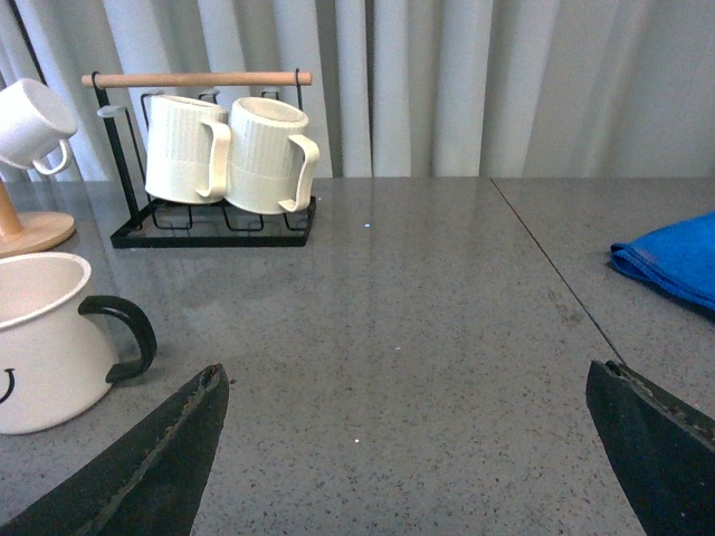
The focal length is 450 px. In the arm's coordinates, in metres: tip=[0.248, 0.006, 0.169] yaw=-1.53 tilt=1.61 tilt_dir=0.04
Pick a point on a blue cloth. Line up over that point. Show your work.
Blue cloth: pixel (670, 262)
Going straight down, the gripper lands: below the image
Gap right in the image: about 0.291 m
Gap up in the image: about 0.304 m
Image right, in the arm's axes = (cos(yaw), sin(yaw)) = (cos(-1.53), sin(-1.53)) = (0.041, -0.999)
Image up, in the arm's axes = (-sin(yaw), cos(yaw)) = (0.999, 0.041)
Move = gap right * image right + gap up * image up = 0.291 * (0.041, -0.999) + 0.304 * (0.999, 0.041) = (0.316, -0.278) m
Goal = tip + move = (0.248, 0.006) + (0.316, -0.278) = (0.564, -0.272) m
Length of the move = sqrt(0.316^2 + (-0.278)^2) = 0.421 m
Lined up before moving (within 0.02 m)? 0.421 >= 0.02, so no
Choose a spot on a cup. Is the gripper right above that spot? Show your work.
Cup: pixel (45, 352)
Going straight down, the gripper lands: below the image
Gap right in the image: about -0.194 m
Gap up in the image: about 0.128 m
Image right, in the arm's axes = (cos(yaw), sin(yaw)) = (cos(-1.53), sin(-1.53)) = (0.041, -0.999)
Image up, in the arm's axes = (-sin(yaw), cos(yaw)) = (0.999, 0.041)
Move = gap right * image right + gap up * image up = -0.194 * (0.041, -0.999) + 0.128 * (0.999, 0.041) = (0.120, 0.199) m
Goal = tip + move = (0.248, 0.006) + (0.120, 0.199) = (0.368, 0.205) m
Length of the move = sqrt(0.120^2 + 0.199^2) = 0.232 m
Lined up (within 0.02 m)? 0.232 >= 0.02, so no
